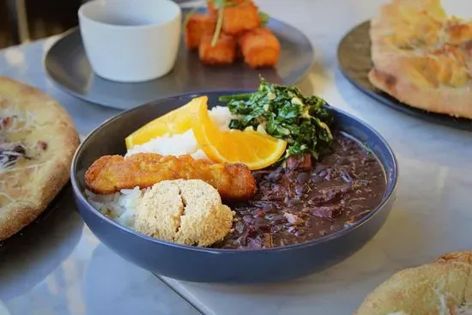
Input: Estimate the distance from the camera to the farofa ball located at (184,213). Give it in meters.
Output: 0.666 metres
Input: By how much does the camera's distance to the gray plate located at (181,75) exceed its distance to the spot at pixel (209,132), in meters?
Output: 0.224 metres
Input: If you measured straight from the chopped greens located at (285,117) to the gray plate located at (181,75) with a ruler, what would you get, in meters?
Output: 0.223 metres
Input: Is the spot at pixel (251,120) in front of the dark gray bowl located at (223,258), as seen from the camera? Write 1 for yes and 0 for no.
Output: 0
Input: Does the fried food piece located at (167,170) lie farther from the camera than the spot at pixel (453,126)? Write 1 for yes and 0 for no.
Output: 0
